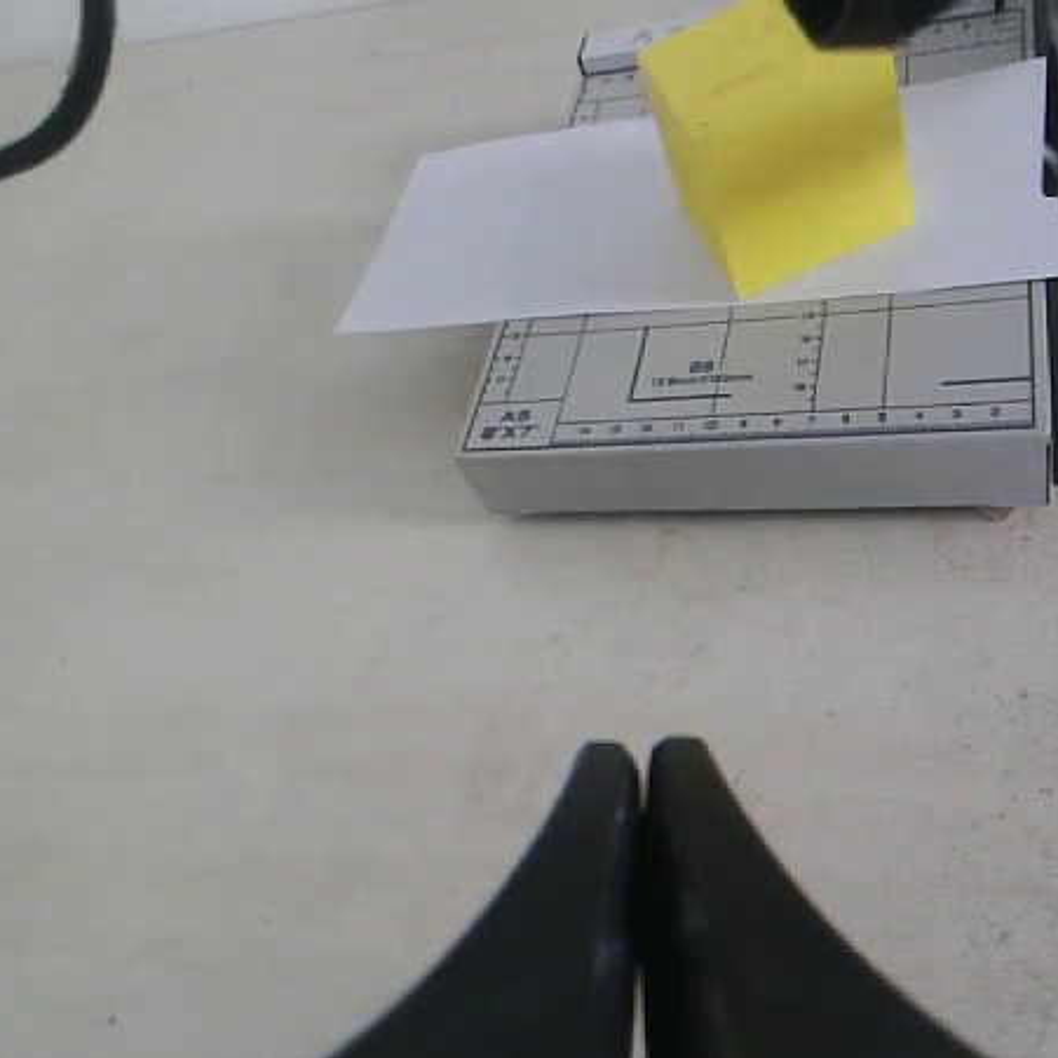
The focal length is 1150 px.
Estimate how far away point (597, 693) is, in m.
0.343
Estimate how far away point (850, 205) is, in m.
0.358
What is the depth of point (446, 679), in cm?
36.1
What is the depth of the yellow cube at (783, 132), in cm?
35.2
